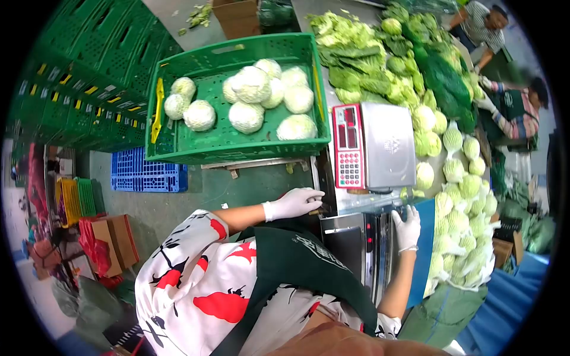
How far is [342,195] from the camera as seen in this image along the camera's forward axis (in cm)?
66.5

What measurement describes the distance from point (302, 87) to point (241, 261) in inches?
22.51

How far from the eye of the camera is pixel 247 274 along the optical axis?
211mm

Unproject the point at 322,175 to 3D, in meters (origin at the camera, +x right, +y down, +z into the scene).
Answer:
(0.298, -0.010, 1.323)

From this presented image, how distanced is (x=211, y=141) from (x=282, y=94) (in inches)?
13.45

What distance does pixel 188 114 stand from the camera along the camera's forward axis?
1.927 feet

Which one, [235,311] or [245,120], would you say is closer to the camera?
[235,311]

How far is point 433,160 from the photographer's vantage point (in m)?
0.64

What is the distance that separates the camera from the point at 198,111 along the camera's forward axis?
22.88 inches

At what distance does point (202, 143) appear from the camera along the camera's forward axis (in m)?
0.71

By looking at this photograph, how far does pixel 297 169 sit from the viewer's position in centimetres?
143.6

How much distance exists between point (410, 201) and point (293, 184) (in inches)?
36.75

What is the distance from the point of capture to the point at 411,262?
1.145 ft

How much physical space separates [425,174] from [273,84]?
688 millimetres

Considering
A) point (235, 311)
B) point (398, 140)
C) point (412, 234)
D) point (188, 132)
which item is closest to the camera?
point (235, 311)

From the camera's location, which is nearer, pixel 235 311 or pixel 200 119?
pixel 235 311

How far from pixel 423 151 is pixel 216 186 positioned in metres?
1.40

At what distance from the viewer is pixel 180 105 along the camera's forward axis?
0.56m

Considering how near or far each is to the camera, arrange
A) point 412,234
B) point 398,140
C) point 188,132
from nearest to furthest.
point 412,234 → point 398,140 → point 188,132

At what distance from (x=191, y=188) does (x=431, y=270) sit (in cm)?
178.1

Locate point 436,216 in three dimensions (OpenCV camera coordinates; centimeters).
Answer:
(69.7, 18.0, 58.5)

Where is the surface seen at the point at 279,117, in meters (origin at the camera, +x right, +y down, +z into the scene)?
(-0.009, -0.233, 0.689)

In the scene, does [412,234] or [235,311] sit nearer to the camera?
[235,311]
